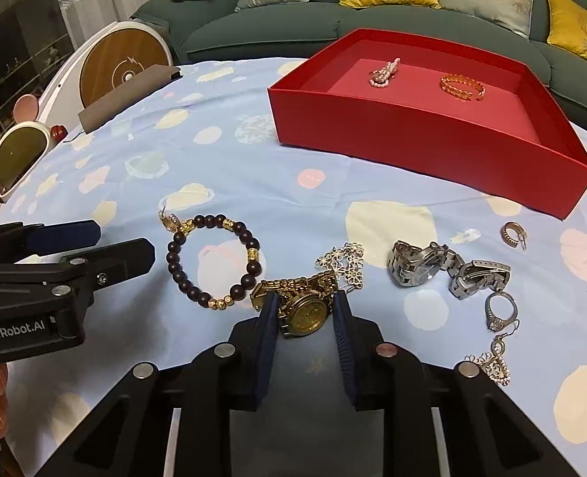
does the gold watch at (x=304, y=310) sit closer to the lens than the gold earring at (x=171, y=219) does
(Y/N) Y.
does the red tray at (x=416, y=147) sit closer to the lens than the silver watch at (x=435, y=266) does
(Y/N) N.
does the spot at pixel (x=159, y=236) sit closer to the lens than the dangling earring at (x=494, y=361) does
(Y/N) N.
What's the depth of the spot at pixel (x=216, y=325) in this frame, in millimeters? 130mm.
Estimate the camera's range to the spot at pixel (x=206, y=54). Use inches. 36.2in.
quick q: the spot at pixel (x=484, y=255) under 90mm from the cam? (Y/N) N.
